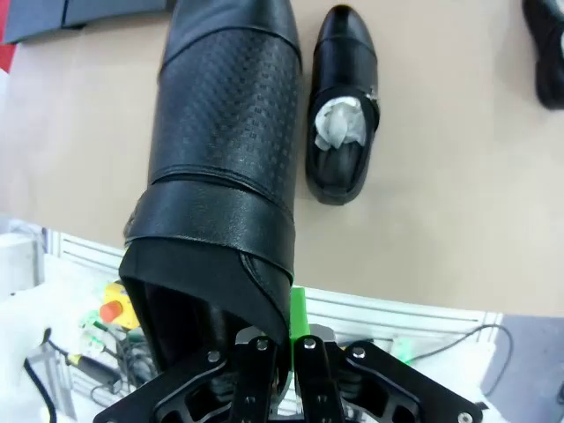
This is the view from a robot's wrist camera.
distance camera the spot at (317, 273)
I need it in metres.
Close to 0.438 m.

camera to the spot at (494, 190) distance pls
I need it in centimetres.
That's 39.2 cm.

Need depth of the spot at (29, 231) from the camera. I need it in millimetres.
I'd say 1541 mm.

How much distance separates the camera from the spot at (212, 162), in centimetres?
Close to 11.1 cm.

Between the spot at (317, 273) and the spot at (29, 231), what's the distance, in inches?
Somewhere around 76.9 in.

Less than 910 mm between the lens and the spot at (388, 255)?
yes

